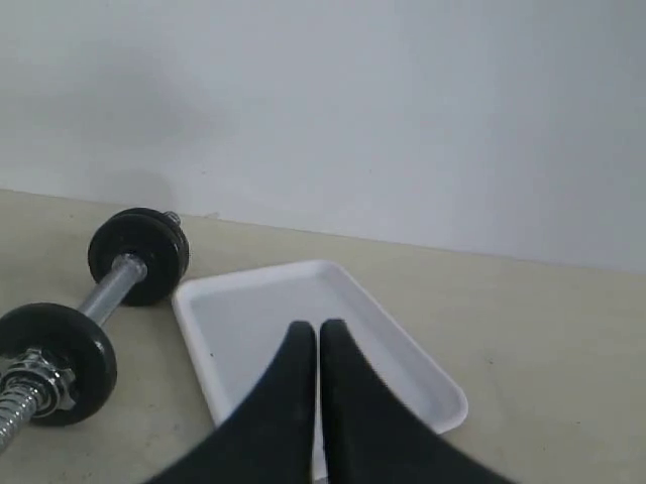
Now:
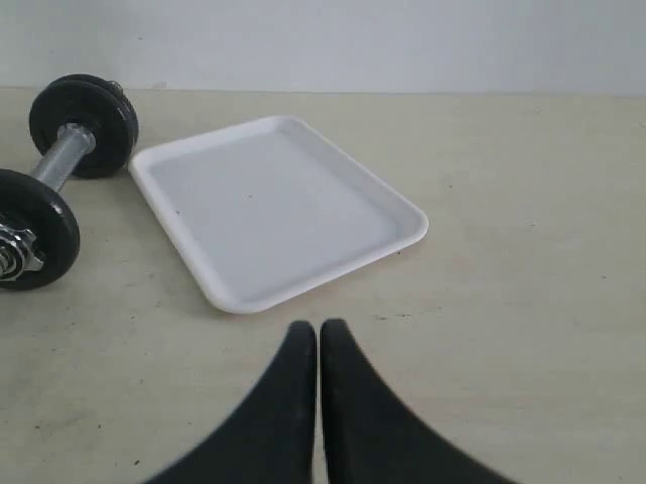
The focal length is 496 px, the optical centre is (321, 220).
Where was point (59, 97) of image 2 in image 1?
[122, 228]
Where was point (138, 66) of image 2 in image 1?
[197, 196]
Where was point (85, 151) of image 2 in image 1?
[136, 281]
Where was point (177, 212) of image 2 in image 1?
[211, 354]
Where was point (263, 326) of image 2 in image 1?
out of view
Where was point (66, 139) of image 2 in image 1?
[120, 270]
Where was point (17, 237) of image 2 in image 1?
[57, 374]
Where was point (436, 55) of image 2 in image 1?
[479, 219]
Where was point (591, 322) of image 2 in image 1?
out of view
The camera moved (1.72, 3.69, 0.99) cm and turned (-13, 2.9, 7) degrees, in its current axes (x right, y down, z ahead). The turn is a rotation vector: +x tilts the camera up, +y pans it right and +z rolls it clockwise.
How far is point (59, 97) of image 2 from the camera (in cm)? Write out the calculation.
In image 1: (122, 228)
Lens distortion: small
With the camera's turn undone = (122, 228) rotated by (13, -2.9, -7) degrees = (84, 140)
Parallax in y = 140 - 97 = 43 px
Pixels from centre = 140 - 220 = -80 px
Depth = (focal length × move down - pixels from centre × move ahead) / parallax = (496 × 3.69 - (-80) × 0.99) / 43 = (1830.24 - (-79.2)) / 43 = 1909.44 / 43 = 44.4 cm
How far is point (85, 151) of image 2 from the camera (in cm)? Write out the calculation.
In image 1: (136, 281)
Lens distortion: small
With the camera's turn undone = (136, 281) rotated by (13, -2.9, -7) degrees = (110, 192)
Parallax in y = 192 - 151 = 41 px
Pixels from centre = 192 - 220 = -28 px
Depth = (focal length × move down - pixels from centre × move ahead) / parallax = (496 × 3.69 - (-28) × 0.99) / 41 = (1830.24 - (-27.72)) / 41 = 1857.96 / 41 = 45.3 cm
